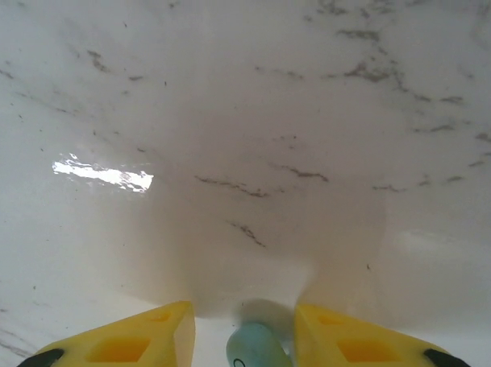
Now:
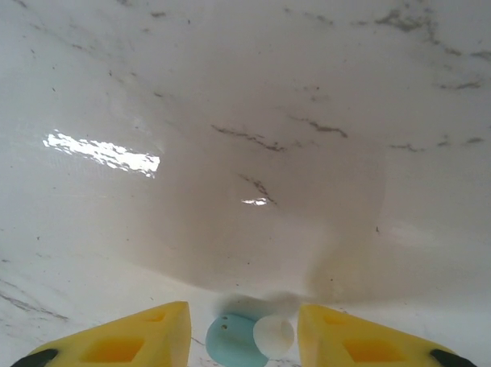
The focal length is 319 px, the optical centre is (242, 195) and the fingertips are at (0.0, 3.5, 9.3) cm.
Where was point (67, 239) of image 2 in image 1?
[63, 287]
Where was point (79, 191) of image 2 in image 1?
[71, 241]
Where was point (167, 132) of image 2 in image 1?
[153, 184]
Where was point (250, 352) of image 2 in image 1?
out of view
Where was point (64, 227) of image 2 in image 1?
[60, 276]
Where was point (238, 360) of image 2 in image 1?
out of view
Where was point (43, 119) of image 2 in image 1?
[33, 176]
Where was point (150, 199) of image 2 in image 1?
[141, 246]
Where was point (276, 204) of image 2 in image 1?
[265, 247]
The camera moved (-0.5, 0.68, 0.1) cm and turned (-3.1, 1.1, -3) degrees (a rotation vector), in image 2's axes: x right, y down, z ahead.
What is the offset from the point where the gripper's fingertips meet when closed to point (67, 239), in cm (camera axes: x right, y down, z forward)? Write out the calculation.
In image 1: (63, 287)
Lens distortion: small
With the camera's turn undone = (63, 287) rotated by (3.1, -1.1, 3) degrees = (53, 260)
Shift in y = 260 - 239 = 21 px
Pixels from centre = 260 - 195 = 65 px
Depth = (focal length * move down - pixels from centre * move ahead) / shift = (319 * 0.68 - 65 * 0.1) / 21 = (216.92 - 6.5) / 21 = 210.42 / 21 = 10.0 cm
Right of the camera = (x - centre x) * depth / focal length = (67 - 242) * 10.0 / 319 = -5.5 cm
Down from the camera = (y - centre y) * depth / focal length = (239 - 195) * 10.0 / 319 = 1.4 cm
Offset = (right, down, depth) - fingertips = (-5.5, 1.4, 10.0) - (0.0, 3.5, 9.3) = (-5.5, -2.1, 0.7) cm
If I closed now, would that point be between the fingertips? no
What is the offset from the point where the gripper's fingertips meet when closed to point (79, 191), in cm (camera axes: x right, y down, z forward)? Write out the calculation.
In image 1: (71, 241)
Lens distortion: small
With the camera's turn undone = (71, 241) rotated by (3.1, -1.1, 3) degrees = (62, 215)
Shift in y = 215 - 191 = 24 px
Pixels from centre = 215 - 195 = 20 px
Depth = (focal length * move down - pixels from centre * move ahead) / shift = (319 * 0.68 - 20 * 0.1) / 24 = (216.92 - 2) / 24 = 214.92 / 24 = 9.0 cm
Right of the camera = (x - centre x) * depth / focal length = (79 - 242) * 9.0 / 319 = -4.6 cm
Down from the camera = (y - centre y) * depth / focal length = (191 - 195) * 9.0 / 319 = -0.1 cm
Offset = (right, down, depth) - fingertips = (-4.6, -0.1, 9.0) - (0.0, 3.5, 9.3) = (-4.6, -3.6, -0.3) cm
If I closed now, would that point be between the fingertips? no
